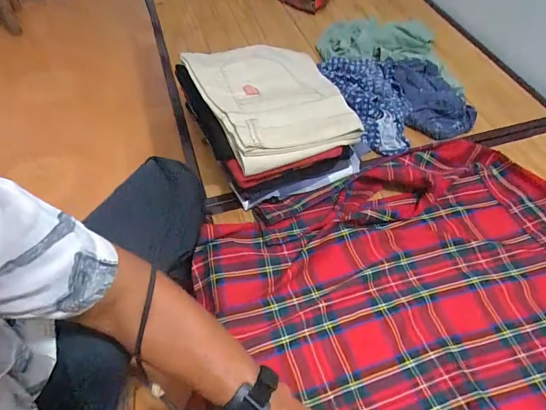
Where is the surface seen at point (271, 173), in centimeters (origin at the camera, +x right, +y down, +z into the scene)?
(-0.2, -5.0, 55.7)

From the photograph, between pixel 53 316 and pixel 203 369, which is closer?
pixel 53 316

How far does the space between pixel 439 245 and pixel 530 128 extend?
39.4cm

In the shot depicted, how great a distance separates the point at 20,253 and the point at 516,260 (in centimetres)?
63.2

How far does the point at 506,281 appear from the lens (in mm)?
527

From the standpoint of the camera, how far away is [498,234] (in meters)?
0.582

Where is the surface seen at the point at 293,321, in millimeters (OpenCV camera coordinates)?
(27, 159, 472)

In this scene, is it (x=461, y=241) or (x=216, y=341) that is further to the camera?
(x=461, y=241)

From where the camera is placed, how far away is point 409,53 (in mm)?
879

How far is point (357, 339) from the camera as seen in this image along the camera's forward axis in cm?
47.4

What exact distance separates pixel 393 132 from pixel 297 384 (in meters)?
0.514

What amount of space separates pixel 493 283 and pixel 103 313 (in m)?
0.534

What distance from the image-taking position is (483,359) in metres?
0.463

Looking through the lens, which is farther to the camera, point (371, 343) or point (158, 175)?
point (158, 175)

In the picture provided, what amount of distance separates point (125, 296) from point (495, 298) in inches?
20.13

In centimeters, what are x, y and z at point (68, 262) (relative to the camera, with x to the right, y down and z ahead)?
(-16.5, 4.6, 28.2)

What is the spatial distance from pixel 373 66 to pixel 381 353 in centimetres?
62.9

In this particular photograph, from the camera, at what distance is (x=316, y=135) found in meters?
0.580

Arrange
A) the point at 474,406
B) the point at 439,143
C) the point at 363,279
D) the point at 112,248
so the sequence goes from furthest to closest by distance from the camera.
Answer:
the point at 439,143, the point at 363,279, the point at 474,406, the point at 112,248

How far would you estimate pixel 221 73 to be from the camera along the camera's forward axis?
0.736 metres

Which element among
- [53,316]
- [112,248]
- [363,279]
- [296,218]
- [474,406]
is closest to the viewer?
[53,316]

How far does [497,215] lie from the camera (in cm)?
60.2

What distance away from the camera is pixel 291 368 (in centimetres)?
44.5
